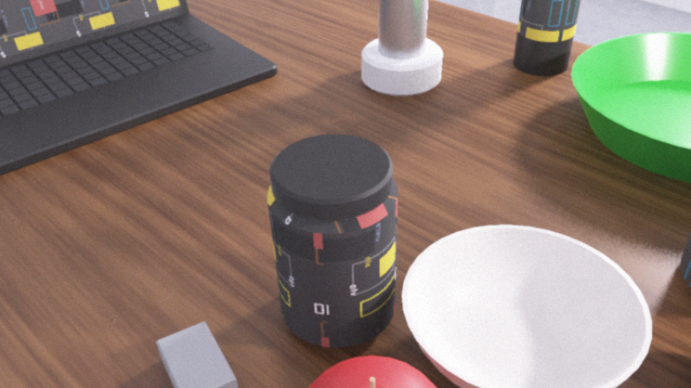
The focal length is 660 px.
**Question:** How much farther away does the point at 626,24 sit than the bowl at 526,316, in centimeters? Round it.
**Answer:** 211 centimeters

**Question:** Which is farther out, the jar at 334,238 or the point at 119,319?
**Answer:** the point at 119,319

**Question:** delta depth the laptop at 65,61 vs the point at 541,109, in centimeters? Round it.
**Answer:** 10 centimeters

**Question:** Depth of the block at 198,369 from the viewer, in centimeters? Round it.
**Answer:** 39 centimeters

**Question:** From this vantage point, how far off is the point at 619,68, in centimeters? Round it.
**Answer:** 69 centimeters

**Question:** Tell me how far into the scene the point at 265,281 sits, measured from the camera. Measure in centimeters. Round it.
**Answer:** 48 centimeters

